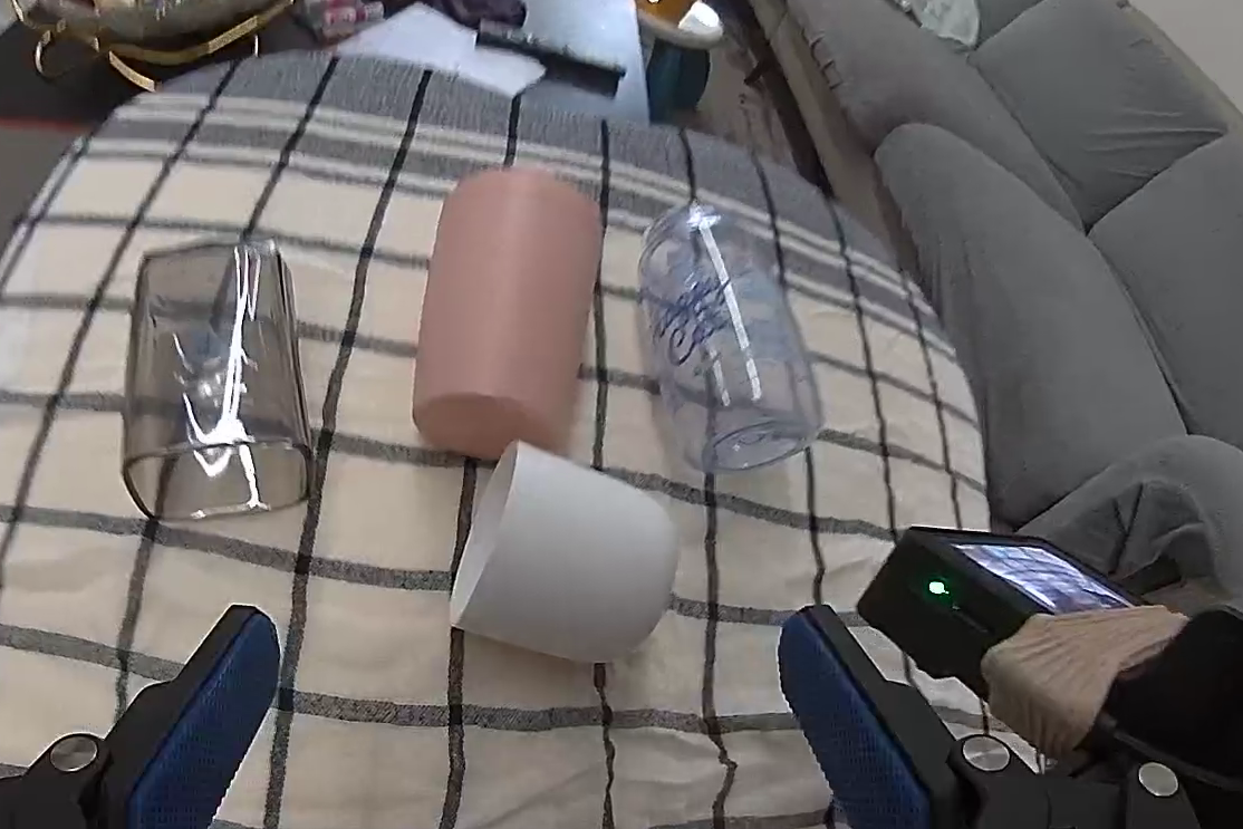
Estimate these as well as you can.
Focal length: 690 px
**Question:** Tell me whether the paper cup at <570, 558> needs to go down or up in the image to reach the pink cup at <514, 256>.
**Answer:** Up.

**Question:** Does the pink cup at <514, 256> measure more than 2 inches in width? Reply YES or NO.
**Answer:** YES.

